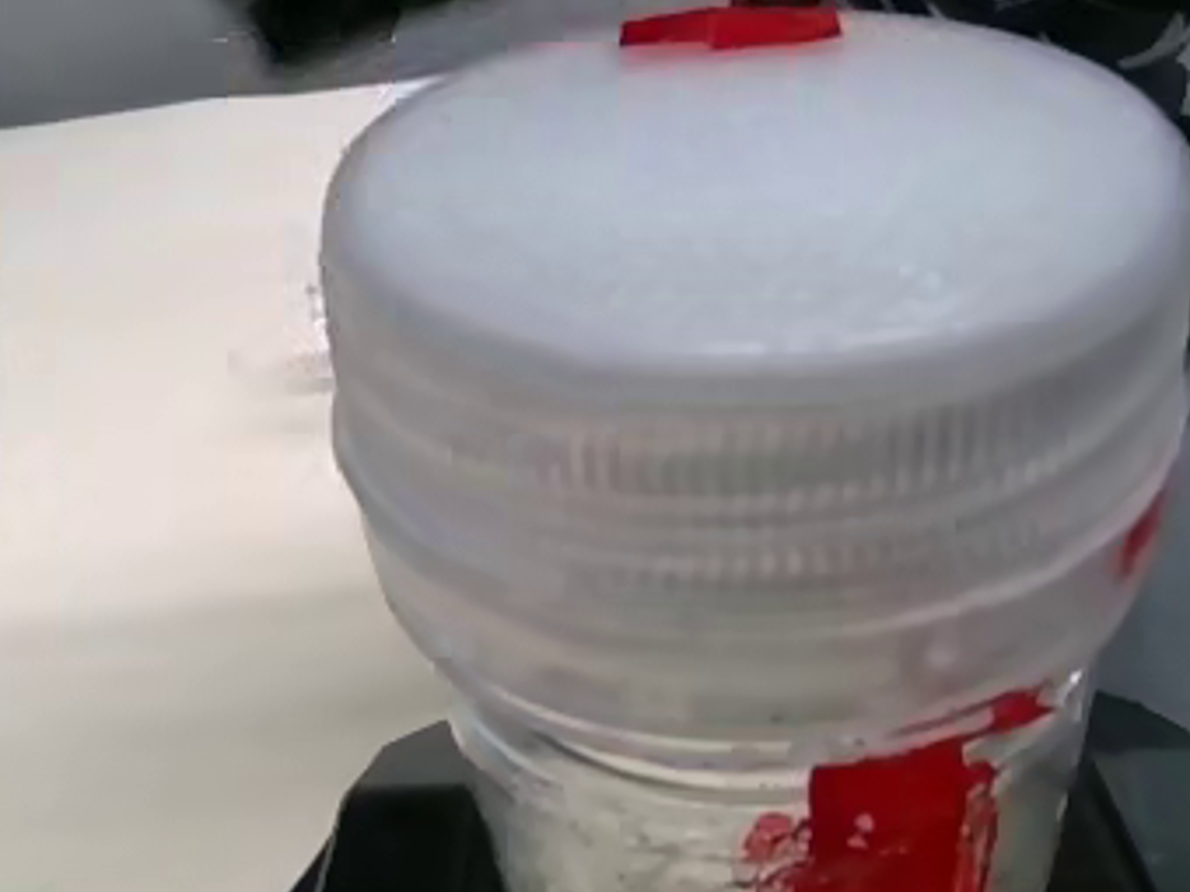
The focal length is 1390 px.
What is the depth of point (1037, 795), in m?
0.064
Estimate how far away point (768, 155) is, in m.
0.060
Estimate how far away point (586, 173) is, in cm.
6.0
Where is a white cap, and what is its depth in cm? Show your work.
Location: (841, 271)
Opposite edges: (337, 376), (1181, 376)
Size in pixels = 1181 - 337 = 844 px
Actual size ~ 3.6 cm
Depth = focal length * actual size / size in pixels = 1390 * 3.6 / 844 = 5.9 cm
